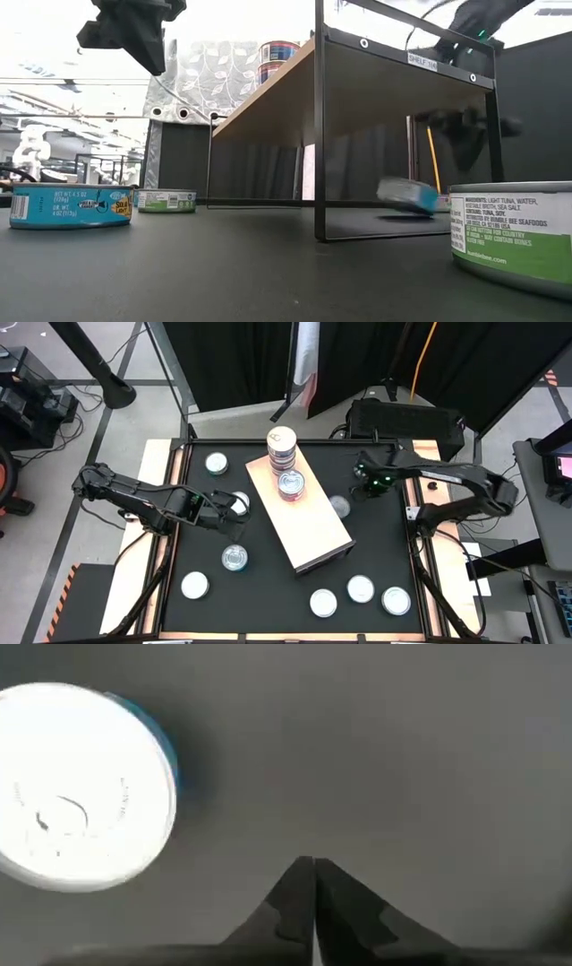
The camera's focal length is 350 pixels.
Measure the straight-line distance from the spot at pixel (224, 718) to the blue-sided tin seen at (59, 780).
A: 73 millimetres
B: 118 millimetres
A
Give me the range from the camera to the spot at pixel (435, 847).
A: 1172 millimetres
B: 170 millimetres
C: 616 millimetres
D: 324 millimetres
B
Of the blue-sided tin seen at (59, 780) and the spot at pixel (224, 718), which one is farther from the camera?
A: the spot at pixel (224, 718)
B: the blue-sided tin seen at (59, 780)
A
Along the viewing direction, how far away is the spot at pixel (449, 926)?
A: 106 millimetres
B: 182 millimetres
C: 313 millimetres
B
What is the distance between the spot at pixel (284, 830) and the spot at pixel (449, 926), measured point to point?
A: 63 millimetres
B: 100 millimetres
B
